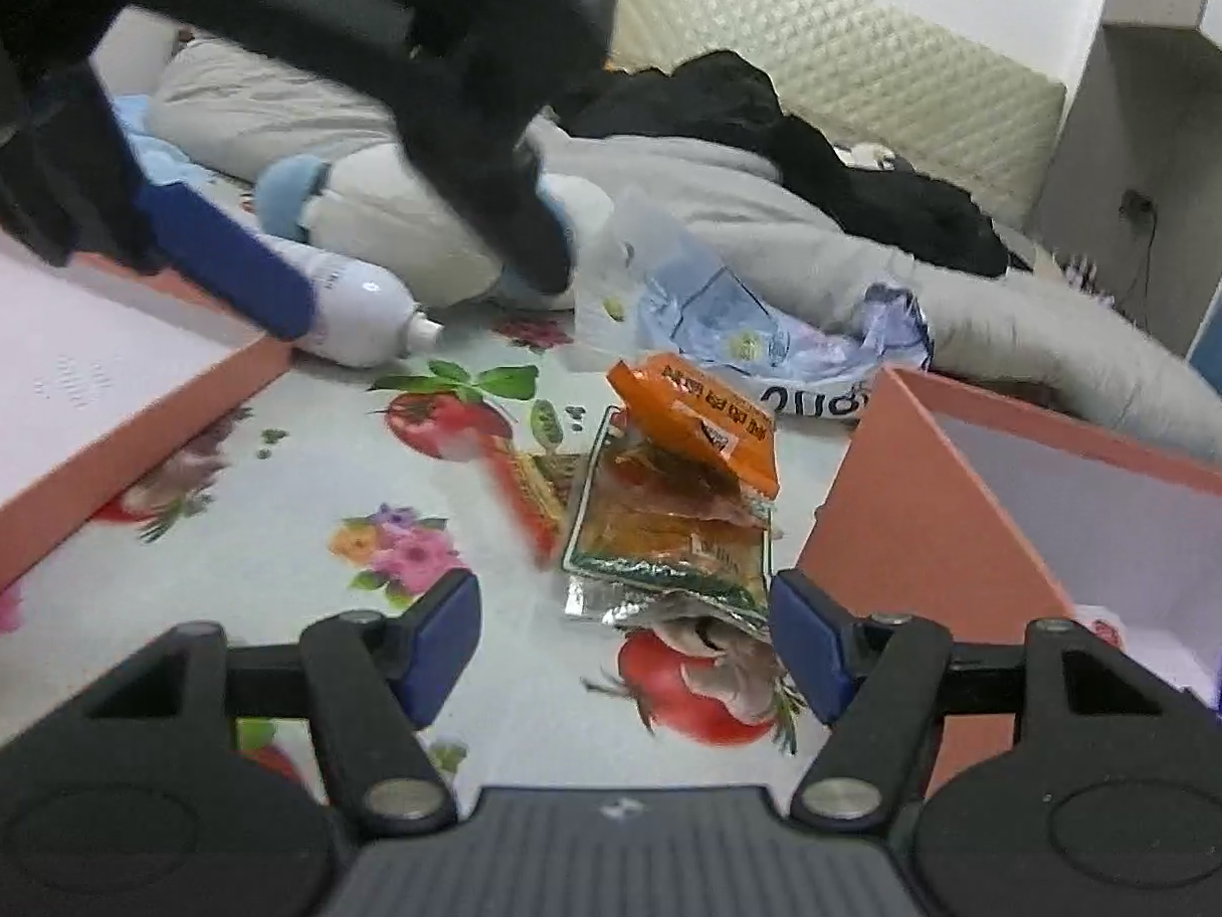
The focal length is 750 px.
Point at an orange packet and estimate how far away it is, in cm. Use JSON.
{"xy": [682, 407], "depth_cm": 36.2}
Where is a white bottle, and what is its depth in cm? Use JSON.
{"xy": [370, 321], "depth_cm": 39.0}
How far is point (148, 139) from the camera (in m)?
0.688
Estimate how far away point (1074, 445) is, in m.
0.335
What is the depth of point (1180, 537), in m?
0.363
